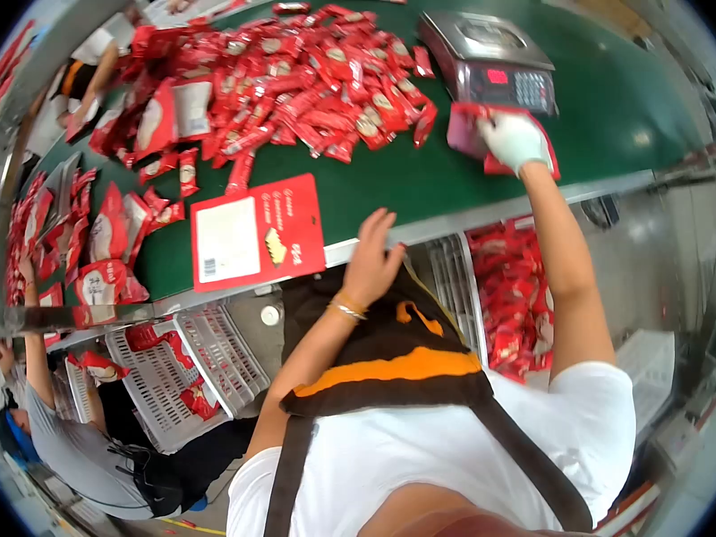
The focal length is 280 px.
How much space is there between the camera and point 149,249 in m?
0.545

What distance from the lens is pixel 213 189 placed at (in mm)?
546

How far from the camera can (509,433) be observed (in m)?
0.175

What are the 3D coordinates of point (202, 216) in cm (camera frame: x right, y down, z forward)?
(-34.9, -11.6, 53.8)

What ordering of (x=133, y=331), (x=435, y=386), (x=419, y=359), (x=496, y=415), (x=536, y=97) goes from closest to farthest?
(x=496, y=415)
(x=435, y=386)
(x=419, y=359)
(x=536, y=97)
(x=133, y=331)

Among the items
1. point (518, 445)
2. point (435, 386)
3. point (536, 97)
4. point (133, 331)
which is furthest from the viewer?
point (133, 331)

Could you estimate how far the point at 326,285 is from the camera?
1.983 ft

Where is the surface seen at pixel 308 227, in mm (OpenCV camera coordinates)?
(-97, -79, 529)

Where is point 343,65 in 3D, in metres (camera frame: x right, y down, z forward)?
(-0.030, -0.396, 0.430)

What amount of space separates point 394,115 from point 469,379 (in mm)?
487

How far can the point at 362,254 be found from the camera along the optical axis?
0.435 m

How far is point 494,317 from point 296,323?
1.795 ft

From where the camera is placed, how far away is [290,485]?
18.7 cm

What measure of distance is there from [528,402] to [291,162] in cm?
58.8

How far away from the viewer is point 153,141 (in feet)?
1.532

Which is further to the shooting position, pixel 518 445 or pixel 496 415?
pixel 496 415

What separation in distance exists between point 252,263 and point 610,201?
4.006 feet

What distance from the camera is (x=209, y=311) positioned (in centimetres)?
101.1

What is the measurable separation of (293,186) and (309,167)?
56mm

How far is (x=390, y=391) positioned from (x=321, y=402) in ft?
0.243

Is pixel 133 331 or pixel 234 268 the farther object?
pixel 133 331

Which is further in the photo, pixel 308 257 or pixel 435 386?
pixel 308 257

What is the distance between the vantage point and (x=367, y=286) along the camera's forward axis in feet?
1.394
